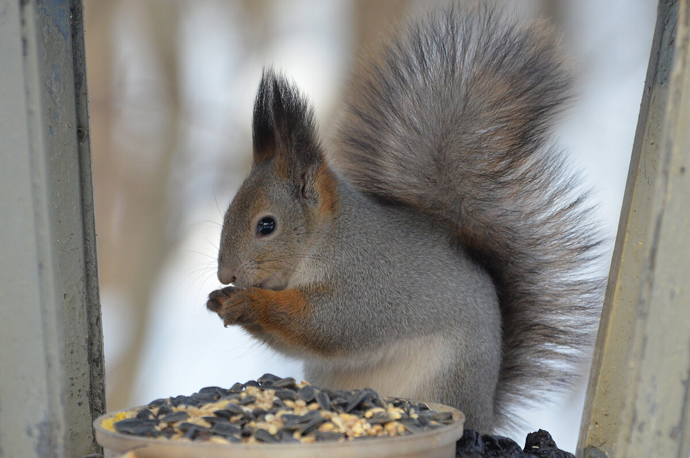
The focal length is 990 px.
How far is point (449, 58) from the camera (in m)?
0.393
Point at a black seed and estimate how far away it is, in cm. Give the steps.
Position in the image: (135, 426)
Edges: (113, 426), (158, 423)
Span in the image = sqrt((158 - 113)^2 + (426 - 423)^2) = 45 px
Actual span: about 1.3 cm
Distance = focal length * actual span / span in the image = 990 * 1.3 / 45 = 28.6 cm
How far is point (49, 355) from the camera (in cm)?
27.0
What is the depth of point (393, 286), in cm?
37.0
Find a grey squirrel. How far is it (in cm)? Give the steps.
Position in the image: (421, 222)
Edges: (352, 388), (500, 15)
Span in the image = sqrt((500 - 352)^2 + (388 - 15)^2) = 401 px
Actual span: about 15.5 cm
Distance = focal length * actual span / span in the image = 990 * 15.5 / 401 = 38.3 cm
